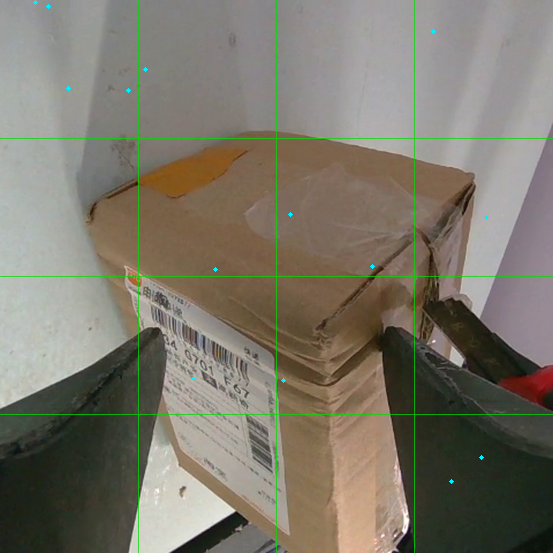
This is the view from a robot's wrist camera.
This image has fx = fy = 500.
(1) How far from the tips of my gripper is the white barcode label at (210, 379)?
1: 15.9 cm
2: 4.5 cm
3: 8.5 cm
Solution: 2
